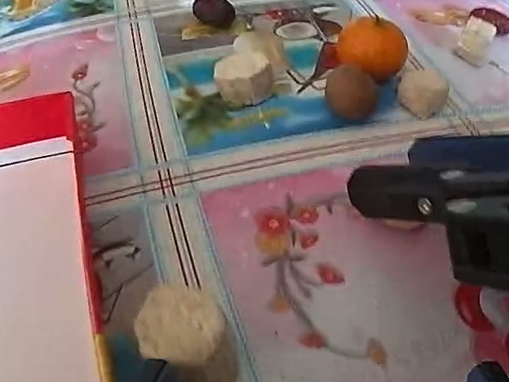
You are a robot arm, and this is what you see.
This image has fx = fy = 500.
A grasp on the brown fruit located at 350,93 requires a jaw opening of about 2.4 centimeters.
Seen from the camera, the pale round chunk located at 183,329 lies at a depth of 12.5 centimeters.
